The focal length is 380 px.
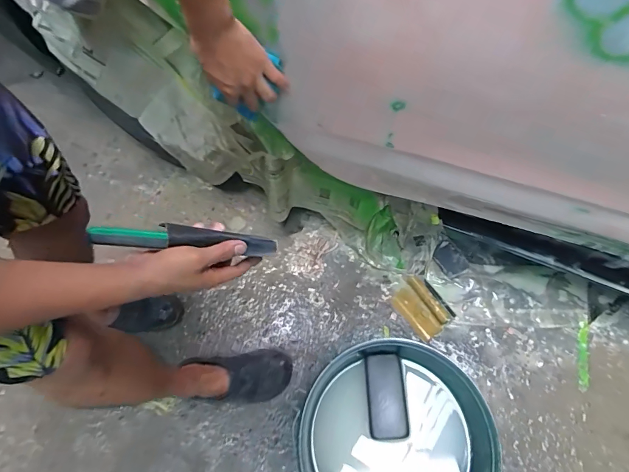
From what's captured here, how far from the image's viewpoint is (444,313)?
0.97 m

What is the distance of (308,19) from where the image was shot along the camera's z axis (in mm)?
510

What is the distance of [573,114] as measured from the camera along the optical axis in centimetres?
48.6

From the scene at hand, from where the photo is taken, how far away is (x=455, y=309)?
97.9cm

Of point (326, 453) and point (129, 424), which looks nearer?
point (326, 453)

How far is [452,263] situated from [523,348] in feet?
0.86

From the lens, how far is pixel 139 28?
74.3cm

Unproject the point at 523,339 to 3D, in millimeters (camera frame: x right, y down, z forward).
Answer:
(517, 257, 936)

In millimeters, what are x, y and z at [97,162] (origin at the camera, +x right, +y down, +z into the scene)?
(-719, -244, 1252)

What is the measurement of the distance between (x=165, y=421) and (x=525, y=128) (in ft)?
3.11

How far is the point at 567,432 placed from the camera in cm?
84.0

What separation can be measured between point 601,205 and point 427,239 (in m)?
0.45

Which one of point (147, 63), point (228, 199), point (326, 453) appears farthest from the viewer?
point (228, 199)

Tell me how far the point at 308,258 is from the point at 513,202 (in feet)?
1.82

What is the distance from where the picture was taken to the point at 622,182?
55.2 cm

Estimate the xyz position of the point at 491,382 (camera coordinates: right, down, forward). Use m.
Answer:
(0.422, 0.350, 0.904)

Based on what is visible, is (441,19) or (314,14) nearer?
(441,19)

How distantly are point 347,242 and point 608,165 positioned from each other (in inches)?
25.10

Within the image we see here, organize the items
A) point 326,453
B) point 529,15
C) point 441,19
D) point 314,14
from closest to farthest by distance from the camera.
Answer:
1. point 529,15
2. point 441,19
3. point 314,14
4. point 326,453

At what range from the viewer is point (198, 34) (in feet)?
1.57

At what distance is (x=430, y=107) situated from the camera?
55.2 cm

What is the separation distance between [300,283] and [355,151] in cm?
45.9
